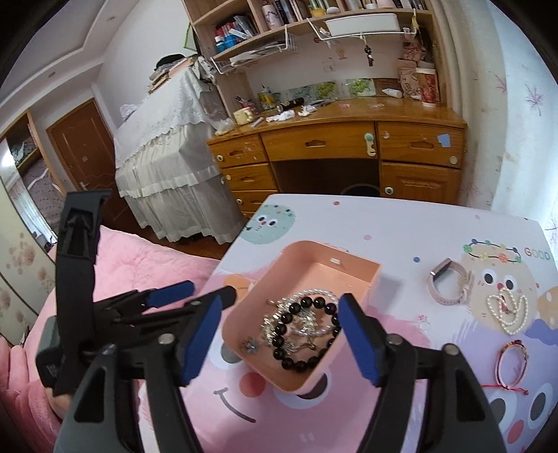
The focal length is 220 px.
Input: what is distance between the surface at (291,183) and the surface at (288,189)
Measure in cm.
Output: 4.1 cm.
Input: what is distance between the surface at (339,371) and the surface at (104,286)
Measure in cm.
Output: 99.0 cm.
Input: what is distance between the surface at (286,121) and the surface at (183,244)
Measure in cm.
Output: 132.6 cm.
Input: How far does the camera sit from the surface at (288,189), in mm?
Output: 1102 mm.
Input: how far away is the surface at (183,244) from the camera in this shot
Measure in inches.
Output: 65.6 in.
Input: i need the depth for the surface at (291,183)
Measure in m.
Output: 1.111 m.
